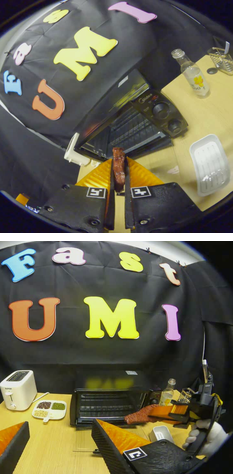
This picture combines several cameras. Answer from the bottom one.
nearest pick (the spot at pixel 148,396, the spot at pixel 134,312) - the spot at pixel 148,396
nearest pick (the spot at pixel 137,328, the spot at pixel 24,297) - the spot at pixel 24,297
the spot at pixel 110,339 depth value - 85 centimeters
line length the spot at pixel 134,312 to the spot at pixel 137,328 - 12 centimeters
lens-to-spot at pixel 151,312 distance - 89 centimeters
